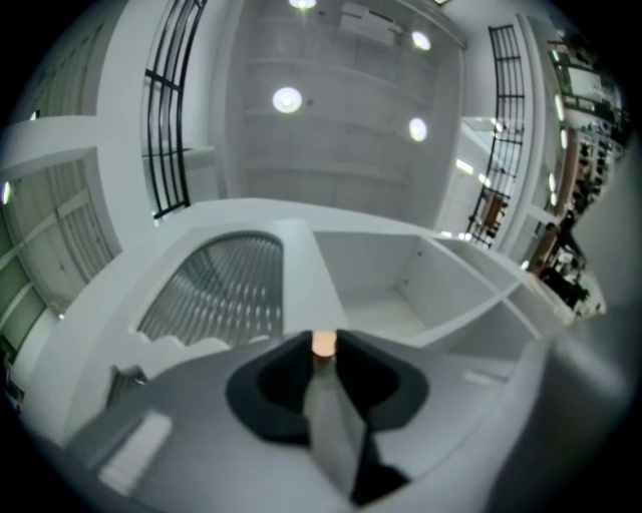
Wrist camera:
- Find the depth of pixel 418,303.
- Its depth is about 47.5 cm.
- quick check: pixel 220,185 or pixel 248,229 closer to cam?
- Pixel 248,229 is nearer.
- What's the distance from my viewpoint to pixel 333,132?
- Roughly 325.7 cm from the viewpoint.
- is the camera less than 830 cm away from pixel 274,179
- Yes
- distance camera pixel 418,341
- Looks like 14.4 cm.
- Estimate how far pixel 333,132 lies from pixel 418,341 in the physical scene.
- Looks like 455.9 cm.
